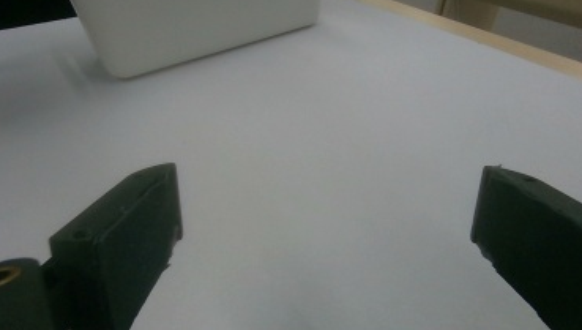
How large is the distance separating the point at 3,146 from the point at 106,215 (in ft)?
0.922

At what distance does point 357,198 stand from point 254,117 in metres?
0.118

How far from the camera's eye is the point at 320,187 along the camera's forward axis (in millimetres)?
239

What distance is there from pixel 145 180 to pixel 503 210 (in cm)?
9.0

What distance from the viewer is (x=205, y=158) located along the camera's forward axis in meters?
0.259

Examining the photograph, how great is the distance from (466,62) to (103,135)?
0.366 meters

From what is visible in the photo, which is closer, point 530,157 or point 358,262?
point 358,262

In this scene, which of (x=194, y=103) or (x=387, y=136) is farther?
(x=194, y=103)

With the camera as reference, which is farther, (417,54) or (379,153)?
(417,54)

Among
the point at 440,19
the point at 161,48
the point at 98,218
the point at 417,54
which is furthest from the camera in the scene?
the point at 440,19

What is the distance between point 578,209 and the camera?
0.245 ft

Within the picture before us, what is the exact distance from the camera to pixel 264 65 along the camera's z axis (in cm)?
36.2

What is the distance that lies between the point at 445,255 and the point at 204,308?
13.8cm

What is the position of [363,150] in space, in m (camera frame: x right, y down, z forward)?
(0.056, -0.011, 0.265)

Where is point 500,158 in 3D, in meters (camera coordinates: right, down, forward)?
(0.159, -0.005, 0.257)

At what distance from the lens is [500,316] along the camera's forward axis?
174 mm

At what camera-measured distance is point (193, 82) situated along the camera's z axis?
0.336 meters

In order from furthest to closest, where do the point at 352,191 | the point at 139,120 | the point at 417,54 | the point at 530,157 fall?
the point at 417,54 > the point at 139,120 > the point at 530,157 > the point at 352,191

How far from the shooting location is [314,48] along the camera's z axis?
391 mm

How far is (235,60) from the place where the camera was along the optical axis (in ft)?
1.213

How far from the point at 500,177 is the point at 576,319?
3.5 cm

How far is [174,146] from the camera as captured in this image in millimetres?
270

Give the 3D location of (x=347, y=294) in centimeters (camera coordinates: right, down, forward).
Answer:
(3.0, 6.9, 18.3)
